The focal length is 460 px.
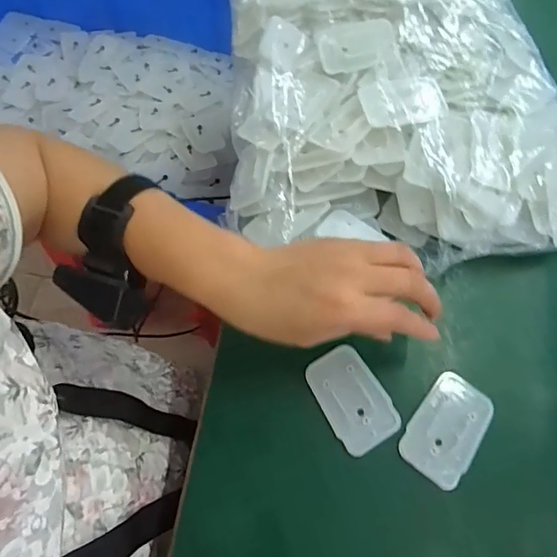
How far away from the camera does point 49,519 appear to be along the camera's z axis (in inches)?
8.93

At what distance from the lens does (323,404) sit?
1.129 feet

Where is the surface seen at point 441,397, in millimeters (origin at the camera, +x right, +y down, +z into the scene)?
(118, 86, 342)

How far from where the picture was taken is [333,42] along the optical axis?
0.392 meters

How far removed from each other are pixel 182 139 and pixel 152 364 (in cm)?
30.2

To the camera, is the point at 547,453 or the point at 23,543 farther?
the point at 547,453

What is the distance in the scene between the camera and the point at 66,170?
309 millimetres

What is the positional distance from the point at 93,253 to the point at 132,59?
503 millimetres

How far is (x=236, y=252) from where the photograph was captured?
292 millimetres

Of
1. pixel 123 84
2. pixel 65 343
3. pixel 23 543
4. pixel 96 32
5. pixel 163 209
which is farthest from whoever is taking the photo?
pixel 96 32

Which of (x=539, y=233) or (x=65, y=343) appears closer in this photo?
(x=539, y=233)

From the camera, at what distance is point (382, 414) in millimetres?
341

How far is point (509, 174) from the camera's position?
0.321 meters

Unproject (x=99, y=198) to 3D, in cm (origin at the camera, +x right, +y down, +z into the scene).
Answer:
(-12.0, -5.4, 31.2)

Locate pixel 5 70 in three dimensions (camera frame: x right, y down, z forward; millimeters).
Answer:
(-412, -315, 688)

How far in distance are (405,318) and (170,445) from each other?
23.9 cm

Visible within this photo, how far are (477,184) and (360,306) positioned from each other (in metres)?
0.140

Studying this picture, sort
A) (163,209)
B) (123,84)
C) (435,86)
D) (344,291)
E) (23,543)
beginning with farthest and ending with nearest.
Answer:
(123,84) > (435,86) > (163,209) > (344,291) > (23,543)

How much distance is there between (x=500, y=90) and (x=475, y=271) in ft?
0.495

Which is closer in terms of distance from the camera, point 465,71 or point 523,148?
point 523,148

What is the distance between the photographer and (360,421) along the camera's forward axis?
0.340m

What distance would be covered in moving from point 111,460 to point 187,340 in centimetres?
26.8

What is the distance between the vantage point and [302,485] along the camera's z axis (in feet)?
1.155
